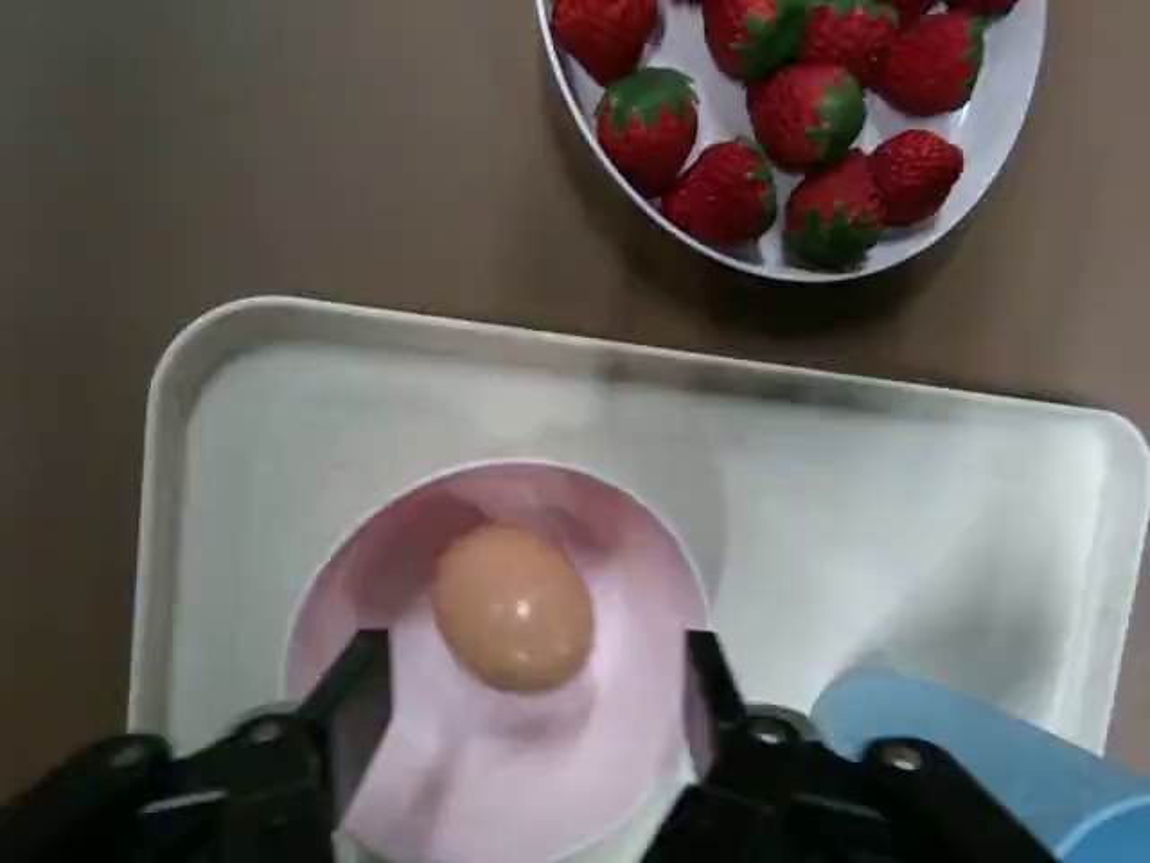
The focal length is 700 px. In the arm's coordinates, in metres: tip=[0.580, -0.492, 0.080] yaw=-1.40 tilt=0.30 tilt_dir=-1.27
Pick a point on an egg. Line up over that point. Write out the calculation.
Egg: at (513, 606)
Where the gripper would land: (529, 647)
Error right in the picture ≈ -0.003 m
Error up in the picture ≈ 0.010 m
Picture right, in the arm's axes = (cos(yaw), sin(yaw)) = (cos(-1.40), sin(-1.40)) = (0.170, -0.985)
Picture up, in the arm's axes = (-sin(yaw), cos(yaw)) = (0.985, 0.170)
Move = error right * picture right + error up * picture up = -0.003 * (0.170, -0.985) + 0.010 * (0.985, 0.170) = (0.009, 0.005) m
New position = tip + move = (0.580, -0.492) + (0.009, 0.005) = (0.589, -0.487) m
Length of the move = sqrt(0.009^2 + 0.005^2) = 0.010 m
Lined up before the move (within 0.02 m)? 0.010 < 0.02, so yes
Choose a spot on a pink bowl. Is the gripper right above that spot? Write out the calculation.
Pink bowl: at (602, 757)
Where the gripper would land: (529, 647)
Error right in the picture ≈ 0.033 m
Error up in the picture ≈ -0.060 m
Picture right, in the arm's axes = (cos(yaw), sin(yaw)) = (cos(-1.40), sin(-1.40)) = (0.170, -0.985)
Picture up, in the arm's axes = (-sin(yaw), cos(yaw)) = (0.985, 0.170)
Move = error right * picture right + error up * picture up = 0.033 * (0.170, -0.985) + (-0.060) * (0.985, 0.170) = (-0.053, -0.043) m
New position = tip + move = (0.580, -0.492) + (-0.053, -0.043) = (0.527, -0.535) m
Length of the move = sqrt((-0.053)^2 + (-0.043)^2) = 0.068 m
Lined up (within 0.02 m)? 0.068 >= 0.02, so no
